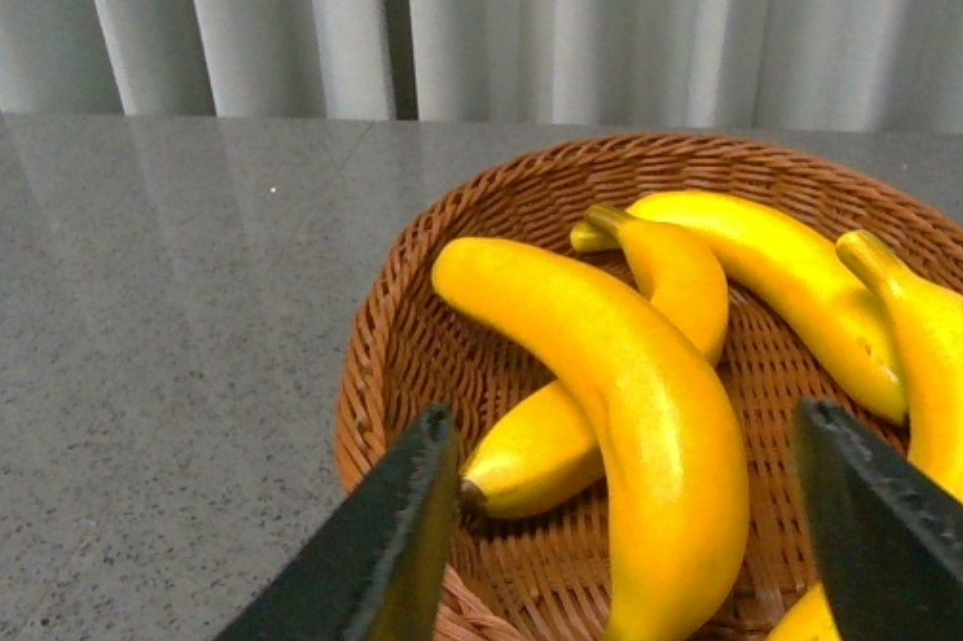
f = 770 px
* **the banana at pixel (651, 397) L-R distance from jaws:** 0.026 m to the right.
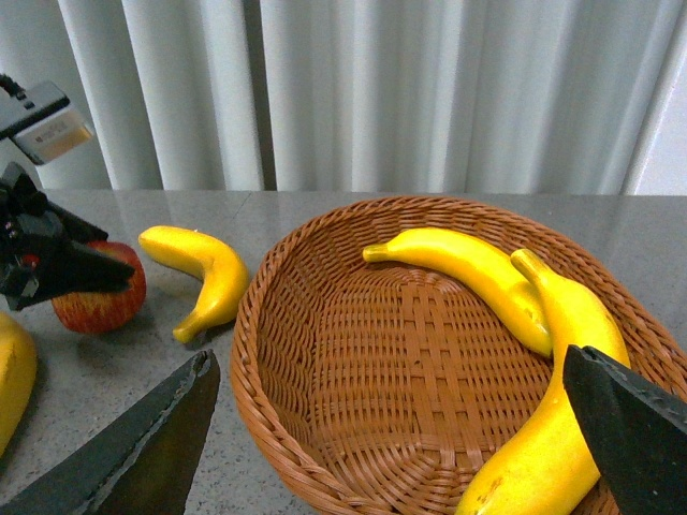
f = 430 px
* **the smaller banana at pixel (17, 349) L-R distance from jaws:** 0.229 m to the left.
